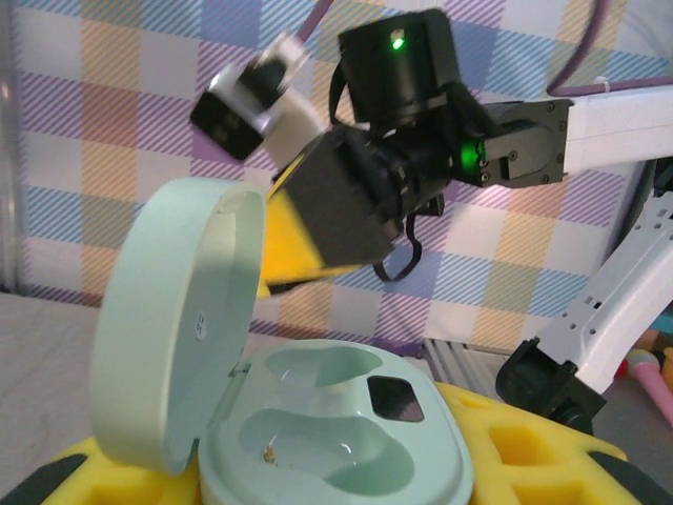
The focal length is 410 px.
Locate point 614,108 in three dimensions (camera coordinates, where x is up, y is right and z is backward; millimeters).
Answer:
(105, 205, -295)

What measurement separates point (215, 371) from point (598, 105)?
326mm

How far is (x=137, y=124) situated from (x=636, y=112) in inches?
25.40

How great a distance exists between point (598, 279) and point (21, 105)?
824 millimetres

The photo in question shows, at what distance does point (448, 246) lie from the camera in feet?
2.316

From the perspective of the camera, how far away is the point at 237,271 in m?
0.086

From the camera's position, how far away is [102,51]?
0.620 m

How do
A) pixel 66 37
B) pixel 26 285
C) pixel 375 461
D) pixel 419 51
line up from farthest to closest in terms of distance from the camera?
pixel 26 285, pixel 66 37, pixel 419 51, pixel 375 461

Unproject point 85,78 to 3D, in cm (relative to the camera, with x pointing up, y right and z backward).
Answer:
(27.1, -37.8, -63.1)

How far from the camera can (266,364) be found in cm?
8.3

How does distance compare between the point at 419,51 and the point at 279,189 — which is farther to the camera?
the point at 419,51

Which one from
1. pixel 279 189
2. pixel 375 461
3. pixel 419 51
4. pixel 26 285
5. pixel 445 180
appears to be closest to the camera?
pixel 375 461

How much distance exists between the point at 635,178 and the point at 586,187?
8.0 centimetres

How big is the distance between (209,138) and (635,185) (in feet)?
2.365

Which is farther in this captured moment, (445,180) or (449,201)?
(449,201)

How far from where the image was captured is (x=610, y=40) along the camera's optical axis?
609 mm

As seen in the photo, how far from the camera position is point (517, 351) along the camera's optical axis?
1.394 feet

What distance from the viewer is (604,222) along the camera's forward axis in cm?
69.3

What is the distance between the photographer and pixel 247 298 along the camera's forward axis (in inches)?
3.57

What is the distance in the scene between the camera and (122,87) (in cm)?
63.5

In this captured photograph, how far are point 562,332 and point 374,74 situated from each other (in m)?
0.306

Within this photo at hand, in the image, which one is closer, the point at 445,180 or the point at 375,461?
the point at 375,461

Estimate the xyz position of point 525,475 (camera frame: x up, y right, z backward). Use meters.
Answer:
(-0.030, 0.027, -0.056)
